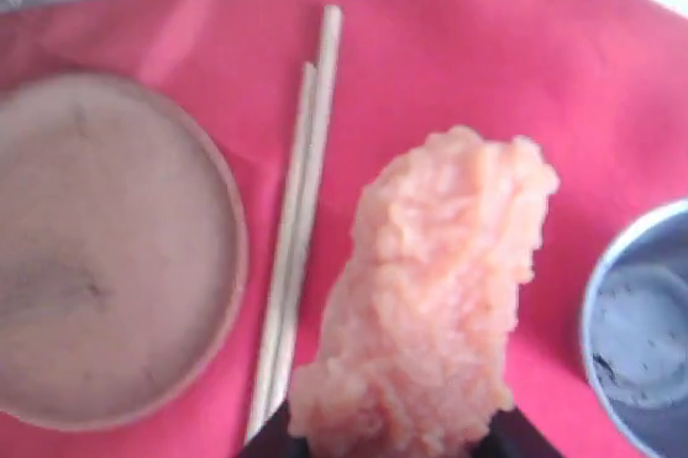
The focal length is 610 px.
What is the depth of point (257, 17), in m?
0.273
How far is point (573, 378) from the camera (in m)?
0.251
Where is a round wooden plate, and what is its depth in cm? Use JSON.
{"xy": [125, 233], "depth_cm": 27.2}
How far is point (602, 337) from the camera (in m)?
0.250
